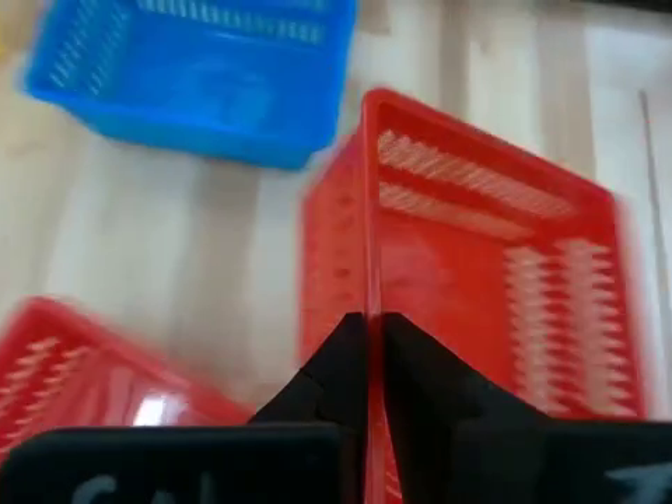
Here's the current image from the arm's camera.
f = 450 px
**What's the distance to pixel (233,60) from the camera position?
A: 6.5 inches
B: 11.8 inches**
B

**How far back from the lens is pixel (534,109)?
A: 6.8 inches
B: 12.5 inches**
B

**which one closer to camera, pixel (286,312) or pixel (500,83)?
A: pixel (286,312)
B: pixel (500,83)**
A

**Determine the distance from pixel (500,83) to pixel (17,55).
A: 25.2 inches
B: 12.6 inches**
B

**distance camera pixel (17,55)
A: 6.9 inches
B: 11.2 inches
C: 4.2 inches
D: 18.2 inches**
B

